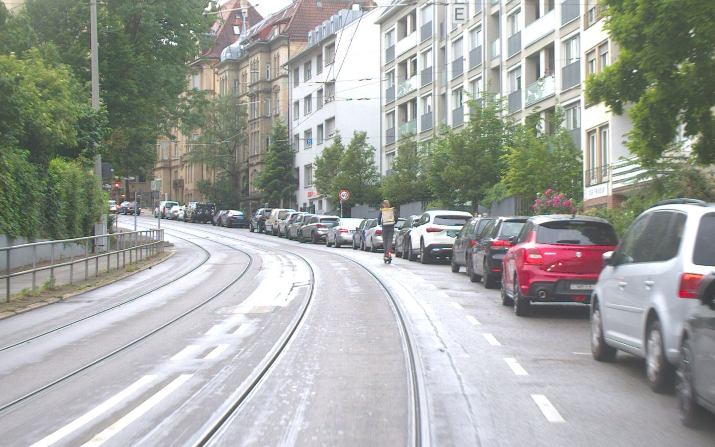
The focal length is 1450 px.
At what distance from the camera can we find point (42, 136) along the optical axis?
3972 centimetres

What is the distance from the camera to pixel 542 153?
59.0 meters

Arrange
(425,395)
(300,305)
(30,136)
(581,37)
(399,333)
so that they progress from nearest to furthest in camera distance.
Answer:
(425,395)
(399,333)
(300,305)
(30,136)
(581,37)

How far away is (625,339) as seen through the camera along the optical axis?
14.1 m

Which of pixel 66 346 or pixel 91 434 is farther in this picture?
pixel 66 346

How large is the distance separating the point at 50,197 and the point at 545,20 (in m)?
36.7

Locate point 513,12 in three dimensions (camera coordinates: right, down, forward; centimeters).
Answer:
(808, -1088, 7544)

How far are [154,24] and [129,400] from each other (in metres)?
69.8

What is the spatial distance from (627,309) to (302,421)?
185 inches

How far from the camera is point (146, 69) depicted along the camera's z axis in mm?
77124

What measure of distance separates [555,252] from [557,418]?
10.3 meters

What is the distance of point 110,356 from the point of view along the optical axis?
15.6 meters

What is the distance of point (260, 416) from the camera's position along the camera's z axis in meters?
10.8

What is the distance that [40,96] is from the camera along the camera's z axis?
34.9 m

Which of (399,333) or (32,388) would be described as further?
(399,333)

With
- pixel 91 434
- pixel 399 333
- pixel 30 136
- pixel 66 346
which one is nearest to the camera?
pixel 91 434

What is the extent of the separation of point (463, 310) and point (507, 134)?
1687 inches

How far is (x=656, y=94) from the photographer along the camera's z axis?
889 inches

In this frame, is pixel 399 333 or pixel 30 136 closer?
pixel 399 333

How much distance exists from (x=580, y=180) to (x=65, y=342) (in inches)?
1667

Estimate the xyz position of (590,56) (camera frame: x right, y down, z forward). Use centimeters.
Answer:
(979, -698, 6105)

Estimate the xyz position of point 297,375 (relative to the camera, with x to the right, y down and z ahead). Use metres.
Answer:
(-0.55, 1.39, 13.31)

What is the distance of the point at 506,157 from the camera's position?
64921mm
